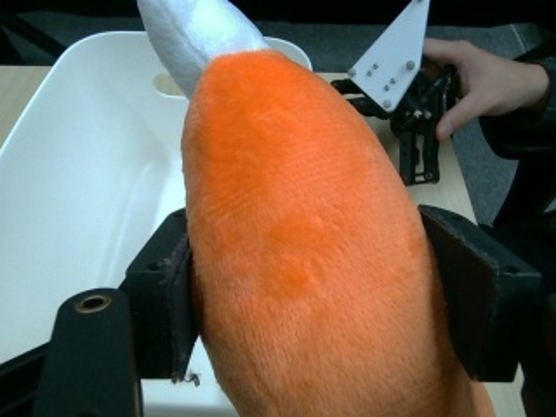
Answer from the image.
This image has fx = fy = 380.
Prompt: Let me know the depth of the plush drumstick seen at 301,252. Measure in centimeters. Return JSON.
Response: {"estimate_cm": 7.0}

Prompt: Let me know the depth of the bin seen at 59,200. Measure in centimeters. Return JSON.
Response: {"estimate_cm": 27.8}

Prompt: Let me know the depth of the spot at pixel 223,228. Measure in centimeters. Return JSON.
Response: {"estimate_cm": 7.4}

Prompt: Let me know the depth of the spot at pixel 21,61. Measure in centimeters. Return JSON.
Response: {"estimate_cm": 138.3}

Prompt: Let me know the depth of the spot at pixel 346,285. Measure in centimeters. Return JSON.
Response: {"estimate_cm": 6.9}

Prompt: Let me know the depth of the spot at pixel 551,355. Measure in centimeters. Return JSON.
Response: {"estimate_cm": 6.0}

